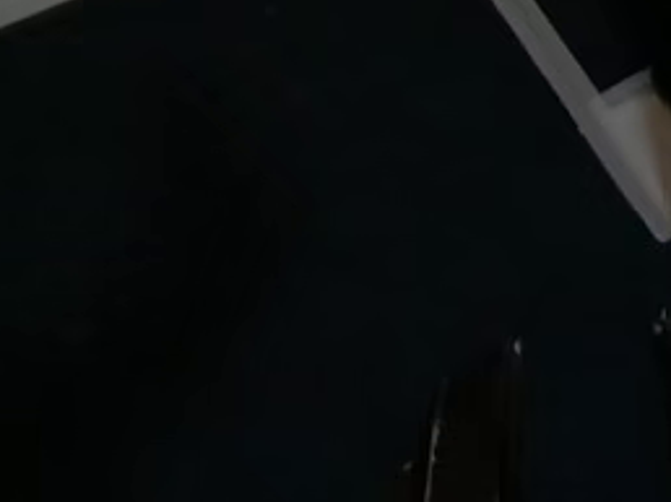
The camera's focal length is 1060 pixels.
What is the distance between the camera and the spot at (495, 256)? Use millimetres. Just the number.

726

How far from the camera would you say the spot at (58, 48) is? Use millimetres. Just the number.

781

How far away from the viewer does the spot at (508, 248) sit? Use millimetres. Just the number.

728

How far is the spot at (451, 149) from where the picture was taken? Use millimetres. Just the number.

752

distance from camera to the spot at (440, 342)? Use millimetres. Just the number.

704

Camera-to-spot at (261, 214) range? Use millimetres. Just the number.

734

